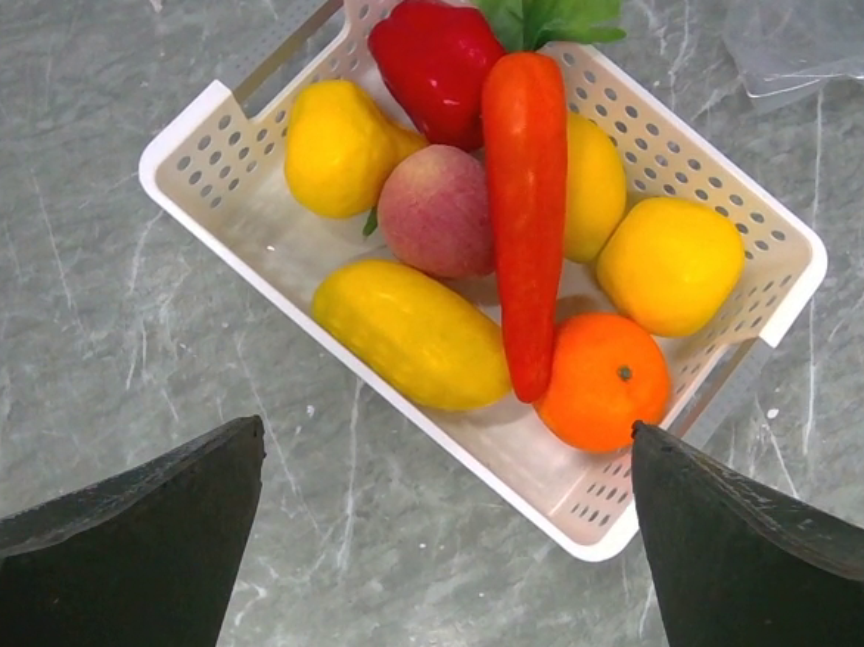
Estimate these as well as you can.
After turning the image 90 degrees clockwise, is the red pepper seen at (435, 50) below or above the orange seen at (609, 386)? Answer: above
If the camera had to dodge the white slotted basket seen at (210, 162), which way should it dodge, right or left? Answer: right
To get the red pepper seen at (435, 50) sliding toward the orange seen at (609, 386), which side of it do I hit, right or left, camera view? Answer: left
